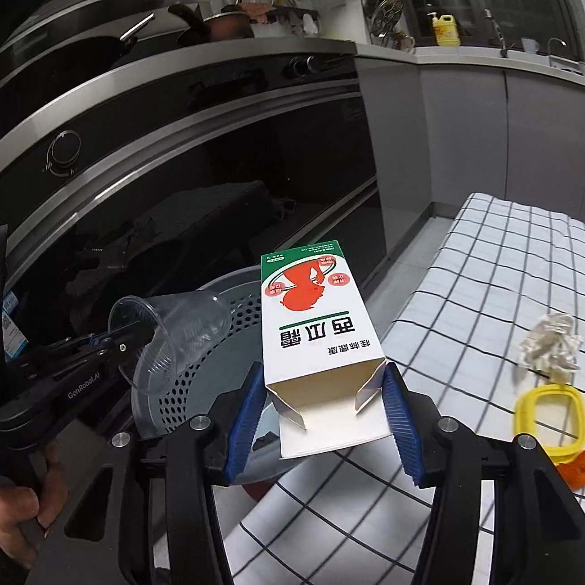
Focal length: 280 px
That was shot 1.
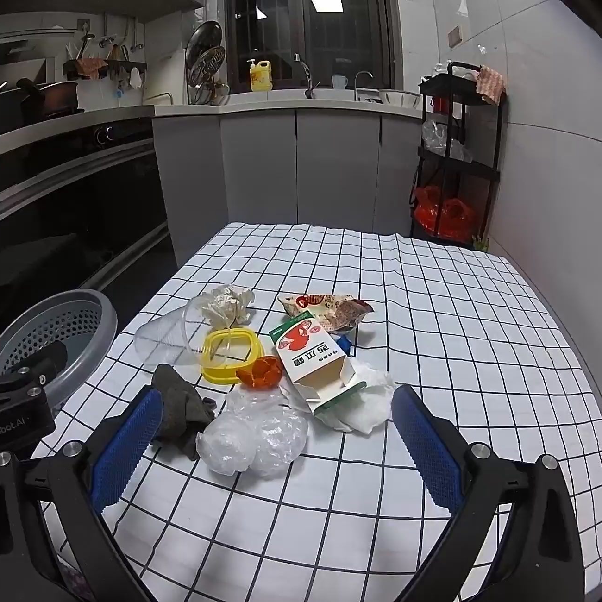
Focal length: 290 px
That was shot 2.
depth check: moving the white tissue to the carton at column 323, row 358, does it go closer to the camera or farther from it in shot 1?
closer
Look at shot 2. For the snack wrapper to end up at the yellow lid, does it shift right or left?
left
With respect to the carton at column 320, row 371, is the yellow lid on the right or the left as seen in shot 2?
left
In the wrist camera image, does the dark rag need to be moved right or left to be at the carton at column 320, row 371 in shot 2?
right
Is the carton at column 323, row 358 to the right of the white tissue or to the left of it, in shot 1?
left
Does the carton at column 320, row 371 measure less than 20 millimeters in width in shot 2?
no
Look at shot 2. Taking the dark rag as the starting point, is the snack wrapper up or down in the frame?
up
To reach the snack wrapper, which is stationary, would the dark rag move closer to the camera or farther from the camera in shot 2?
farther
